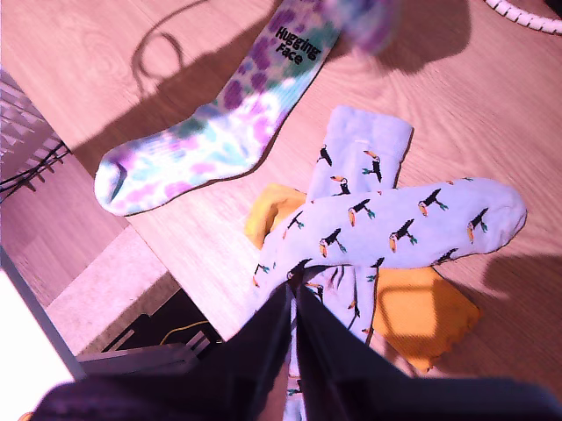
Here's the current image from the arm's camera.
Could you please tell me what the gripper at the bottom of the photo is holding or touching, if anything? It seems to be at or just above a pale sock with a bird pattern, but I can't tell whether it is gripping it.
Which of these two is further from the camera: the spot at pixel (137, 61), the spot at pixel (498, 111)? The spot at pixel (137, 61).
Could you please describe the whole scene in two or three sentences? Several patterned socks lie on a light wooden surface, including pale lavender-blue ones with toucans and a tie-dye one with the words "Hugging Face". Some orange fabric peeks out from beneath the toucan socks. Dark gripper parts show at the bottom edge, and a white and dark cord is in the top right corner.
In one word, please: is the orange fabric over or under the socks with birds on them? Under
